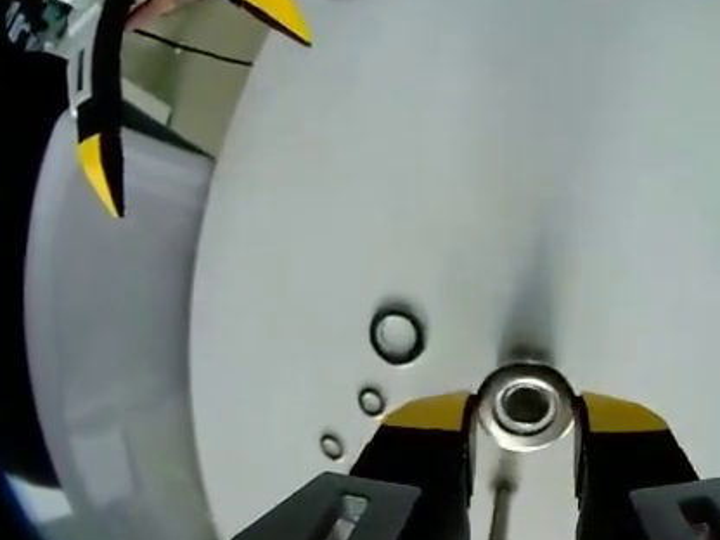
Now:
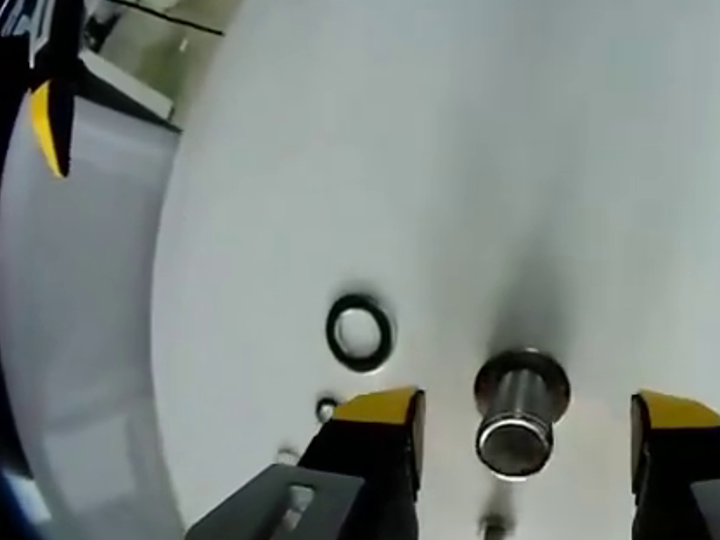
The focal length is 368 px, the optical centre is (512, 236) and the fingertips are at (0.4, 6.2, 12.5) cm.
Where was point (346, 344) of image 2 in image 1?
[387, 344]
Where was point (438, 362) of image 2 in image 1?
[464, 355]
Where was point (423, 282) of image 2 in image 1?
[448, 293]
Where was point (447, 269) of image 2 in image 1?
[468, 283]
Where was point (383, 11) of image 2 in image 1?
[402, 63]
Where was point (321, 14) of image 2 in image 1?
[346, 61]
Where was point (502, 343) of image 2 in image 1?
[513, 340]
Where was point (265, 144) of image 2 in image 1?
[304, 177]
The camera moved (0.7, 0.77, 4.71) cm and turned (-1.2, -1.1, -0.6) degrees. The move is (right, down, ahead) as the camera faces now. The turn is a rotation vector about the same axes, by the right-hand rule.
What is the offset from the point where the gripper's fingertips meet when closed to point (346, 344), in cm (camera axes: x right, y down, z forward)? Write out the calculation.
Same point in image 1: (387, 344)
Lens distortion: too large to triangulate
Depth by eye ~ 15.0 cm
Right of the camera ~ -7.5 cm
Down from the camera ~ 5.0 cm
From the fingertips = (right, down, depth) - fingertips = (-7.5, 5.0, 15.0) - (0.4, 6.2, 12.5) = (-7.9, -1.2, 2.5) cm
Between the fingers? no
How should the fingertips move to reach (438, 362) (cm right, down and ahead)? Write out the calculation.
Same point in image 1: (464, 355)
Lens distortion: small
Corrected for the turn = (464, 355) rotated by (1.2, 1.1, 0.6) degrees = (470, 346)
Shift in x = 470 - 438 = 32 px
Pixels from centre = 470 - 512 = -42 px
Depth = (focal length * move right - pixels from centre * move ahead) / shift = (368 * 0.7 - (-42) * 4.71) / 32 = (257.6 - (-197.82)) / 32 = 455.42 / 32 = 14.2 cm
Right of the camera ~ -3.0 cm
Down from the camera ~ 5.2 cm
From the fingertips = (right, down, depth) - fingertips = (-3.0, 5.2, 14.2) - (0.4, 6.2, 12.5) = (-3.4, -1.0, 1.7) cm
Between the fingers? no
